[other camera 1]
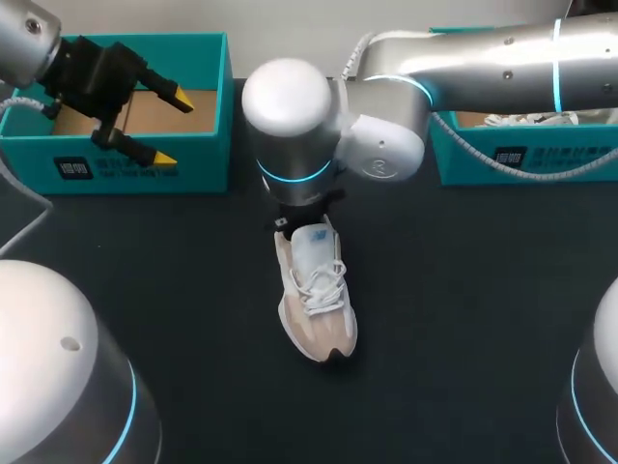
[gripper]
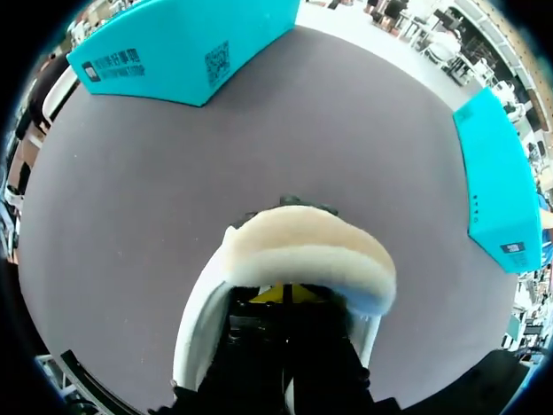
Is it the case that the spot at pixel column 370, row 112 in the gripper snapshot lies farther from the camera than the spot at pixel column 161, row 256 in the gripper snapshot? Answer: Yep.
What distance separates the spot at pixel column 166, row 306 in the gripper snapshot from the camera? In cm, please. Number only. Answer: 12.7
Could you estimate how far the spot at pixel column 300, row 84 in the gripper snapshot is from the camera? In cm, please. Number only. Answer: 19.8
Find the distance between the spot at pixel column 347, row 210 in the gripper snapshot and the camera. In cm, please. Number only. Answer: 16.1
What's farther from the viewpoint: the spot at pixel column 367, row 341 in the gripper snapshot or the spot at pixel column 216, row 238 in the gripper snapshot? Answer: spot at pixel column 216, row 238 in the gripper snapshot
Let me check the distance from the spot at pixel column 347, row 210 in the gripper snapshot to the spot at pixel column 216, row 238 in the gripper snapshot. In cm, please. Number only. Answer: 11.7
